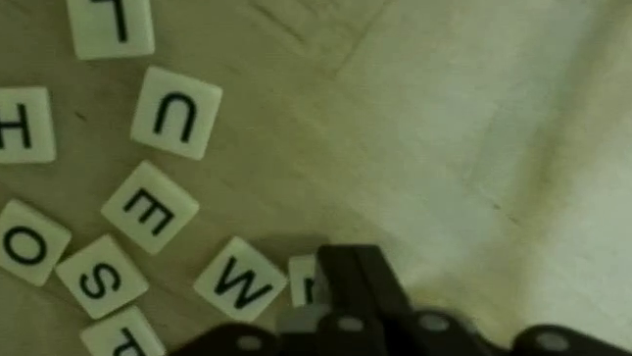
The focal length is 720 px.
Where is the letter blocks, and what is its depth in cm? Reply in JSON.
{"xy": [149, 209], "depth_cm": 18.2}
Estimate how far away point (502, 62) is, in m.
0.164
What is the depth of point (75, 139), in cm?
18.2
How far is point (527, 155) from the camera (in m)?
0.172
